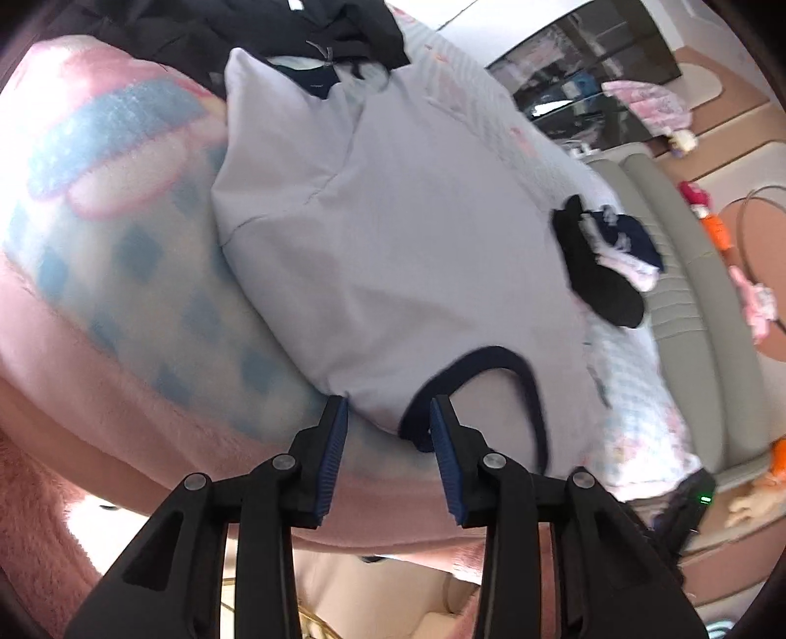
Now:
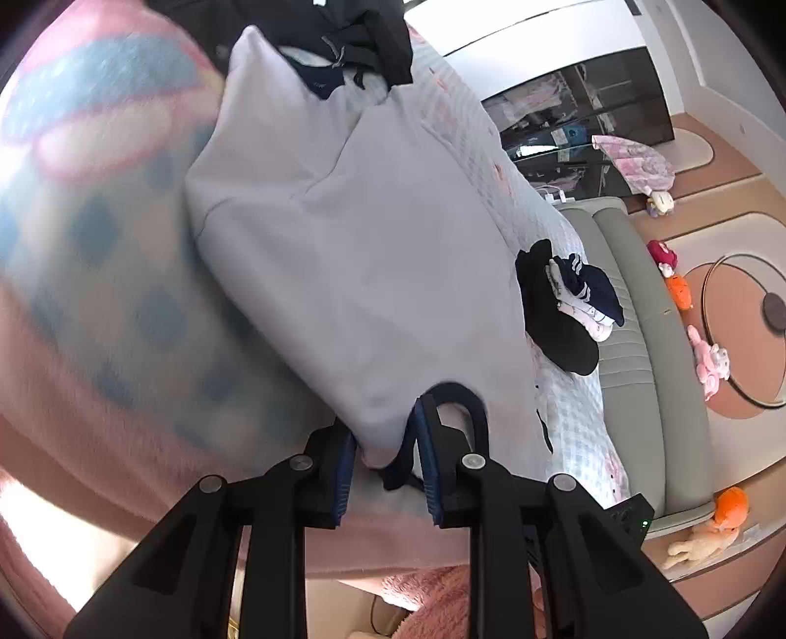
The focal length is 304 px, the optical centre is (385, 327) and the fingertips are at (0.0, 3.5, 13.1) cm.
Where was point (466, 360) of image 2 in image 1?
[511, 323]
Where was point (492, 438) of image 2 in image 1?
[544, 399]
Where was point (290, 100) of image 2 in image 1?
[292, 106]
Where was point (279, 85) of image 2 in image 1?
[278, 95]
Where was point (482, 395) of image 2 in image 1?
[528, 357]
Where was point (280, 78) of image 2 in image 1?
[277, 88]
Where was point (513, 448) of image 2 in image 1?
[566, 407]
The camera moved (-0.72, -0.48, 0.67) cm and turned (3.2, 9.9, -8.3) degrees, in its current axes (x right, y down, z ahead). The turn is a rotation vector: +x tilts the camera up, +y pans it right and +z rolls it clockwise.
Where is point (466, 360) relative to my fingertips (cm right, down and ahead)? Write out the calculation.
Match in image 1: (511, 323)
Lens distortion: too large to triangulate
Depth ≈ 21.8 cm
Right of the camera ≈ 6.0 cm
Down from the camera ≈ 2.4 cm
From the fingertips = (right, down, depth) − fingertips = (6.0, 2.4, 21.8) − (0.0, 3.5, 13.1) = (6.0, -1.1, 8.7) cm
Between the fingers? no
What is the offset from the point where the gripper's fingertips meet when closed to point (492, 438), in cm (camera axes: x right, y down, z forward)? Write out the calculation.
Match in image 1: (544, 399)
Lens distortion: too large to triangulate
Depth ≈ 24.0 cm
Right of the camera ≈ 9.4 cm
Down from the camera ≈ 9.7 cm
From the fingertips = (right, down, depth) − fingertips = (9.4, 9.7, 24.0) − (0.0, 3.5, 13.1) = (9.4, 6.2, 10.9) cm
Between the fingers? no
